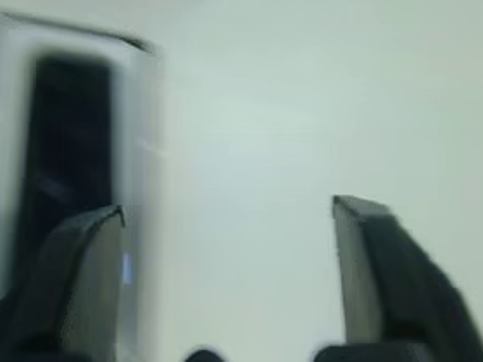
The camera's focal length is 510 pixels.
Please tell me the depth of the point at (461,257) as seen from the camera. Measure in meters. Estimated at 0.261 m.
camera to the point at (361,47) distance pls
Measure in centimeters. 26.1 cm.
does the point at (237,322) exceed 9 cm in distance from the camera Yes
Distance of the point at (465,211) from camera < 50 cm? Yes
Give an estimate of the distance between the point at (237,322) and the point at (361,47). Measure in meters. Estimated: 0.150 m.
